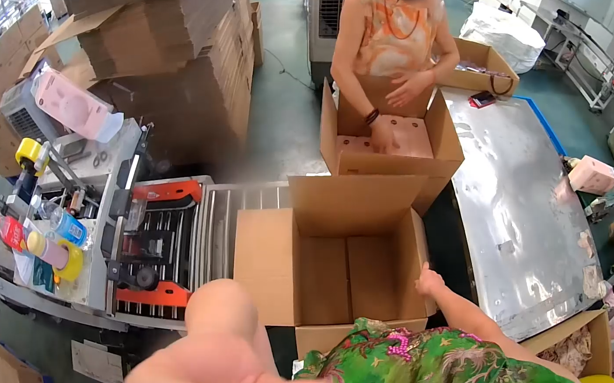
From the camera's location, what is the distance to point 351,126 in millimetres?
1067

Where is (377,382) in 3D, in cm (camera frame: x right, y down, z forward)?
(6.9, 20.3, 22.3)

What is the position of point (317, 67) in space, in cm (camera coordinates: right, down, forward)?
(7.1, -102.5, 207.9)

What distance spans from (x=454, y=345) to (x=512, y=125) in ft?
3.990

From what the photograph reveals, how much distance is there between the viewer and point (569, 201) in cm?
74.3

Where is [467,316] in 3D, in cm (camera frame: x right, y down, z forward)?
(31.3, 25.5, 42.5)

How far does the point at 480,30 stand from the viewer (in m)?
2.308

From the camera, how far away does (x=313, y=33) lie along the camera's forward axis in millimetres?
1683

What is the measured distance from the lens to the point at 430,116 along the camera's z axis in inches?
36.79

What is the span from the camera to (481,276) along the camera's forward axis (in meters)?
0.654

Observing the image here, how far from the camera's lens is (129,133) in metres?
0.826

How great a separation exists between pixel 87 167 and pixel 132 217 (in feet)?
0.940

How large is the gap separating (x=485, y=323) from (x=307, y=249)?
71.4cm

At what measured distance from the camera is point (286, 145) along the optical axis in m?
1.877

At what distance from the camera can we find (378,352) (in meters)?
0.273
